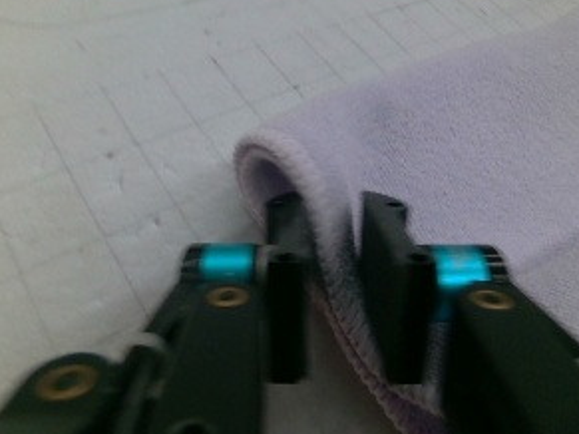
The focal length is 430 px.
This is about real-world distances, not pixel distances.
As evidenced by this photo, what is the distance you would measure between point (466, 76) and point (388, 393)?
144 millimetres

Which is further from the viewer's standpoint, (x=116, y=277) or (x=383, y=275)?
(x=116, y=277)

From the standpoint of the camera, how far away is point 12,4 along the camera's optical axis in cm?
14.4

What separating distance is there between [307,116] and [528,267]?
0.081m

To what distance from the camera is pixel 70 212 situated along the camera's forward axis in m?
0.111

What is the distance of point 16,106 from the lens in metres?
0.124

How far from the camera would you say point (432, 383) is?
0.263ft

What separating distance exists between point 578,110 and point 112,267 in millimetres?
201

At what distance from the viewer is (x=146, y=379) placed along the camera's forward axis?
0.186ft

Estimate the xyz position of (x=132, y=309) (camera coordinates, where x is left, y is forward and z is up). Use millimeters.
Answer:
(37, 102, -22)

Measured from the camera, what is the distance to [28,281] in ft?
0.327

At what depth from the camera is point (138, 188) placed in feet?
0.389

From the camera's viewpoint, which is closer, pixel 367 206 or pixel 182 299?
pixel 182 299

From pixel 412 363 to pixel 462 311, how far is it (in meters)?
0.017

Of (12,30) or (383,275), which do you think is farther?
(12,30)

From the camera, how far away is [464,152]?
6.30 inches

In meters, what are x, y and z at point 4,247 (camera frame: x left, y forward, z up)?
(0.068, 0.103, -0.007)

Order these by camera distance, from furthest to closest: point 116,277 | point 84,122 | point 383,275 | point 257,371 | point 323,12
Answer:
1. point 323,12
2. point 84,122
3. point 116,277
4. point 383,275
5. point 257,371

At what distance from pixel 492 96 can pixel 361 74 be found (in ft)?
0.194

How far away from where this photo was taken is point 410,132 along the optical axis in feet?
0.516

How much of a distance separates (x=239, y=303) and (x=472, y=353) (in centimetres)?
3.6

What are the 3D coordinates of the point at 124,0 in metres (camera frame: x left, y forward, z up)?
(0.061, 0.158, 0.080)

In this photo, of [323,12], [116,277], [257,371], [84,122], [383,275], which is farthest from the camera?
[323,12]
